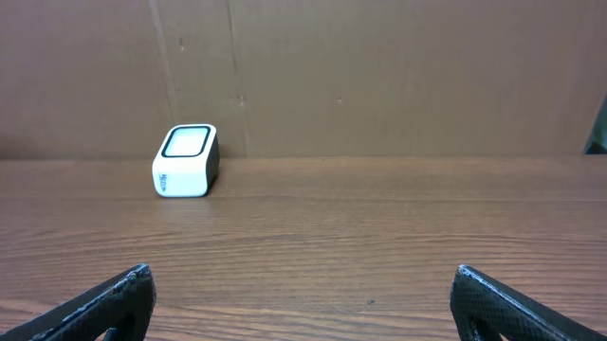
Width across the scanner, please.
0.110 metres
